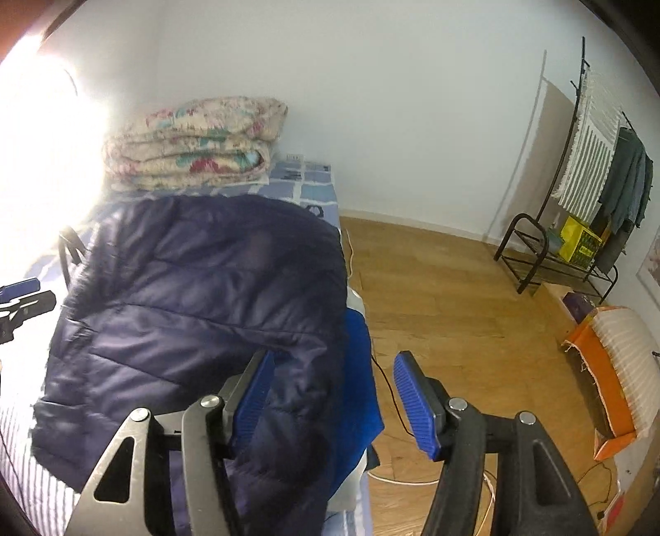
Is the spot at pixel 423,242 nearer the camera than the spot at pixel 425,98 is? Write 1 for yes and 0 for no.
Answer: 0
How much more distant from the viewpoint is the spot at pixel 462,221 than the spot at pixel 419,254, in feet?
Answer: About 0.8 ft
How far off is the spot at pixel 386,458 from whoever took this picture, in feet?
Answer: About 1.8 ft
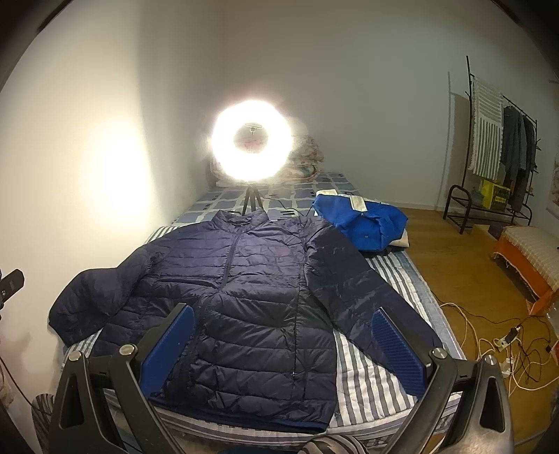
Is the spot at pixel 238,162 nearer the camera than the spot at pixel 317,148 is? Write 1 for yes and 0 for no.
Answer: 1
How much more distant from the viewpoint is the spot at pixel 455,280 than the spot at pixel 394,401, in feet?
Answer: About 2.4 ft
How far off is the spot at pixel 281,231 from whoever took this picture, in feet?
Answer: About 2.6 ft
